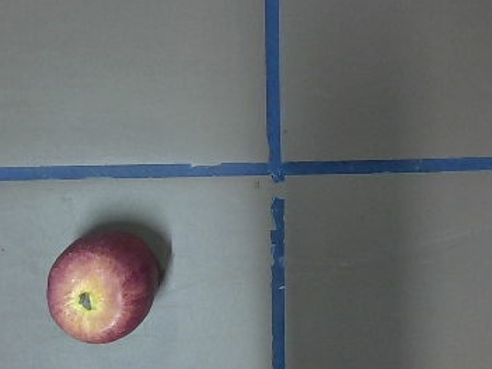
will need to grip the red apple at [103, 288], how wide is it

Looks like 8.1 cm.

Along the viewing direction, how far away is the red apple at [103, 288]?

Around 43.3 cm.

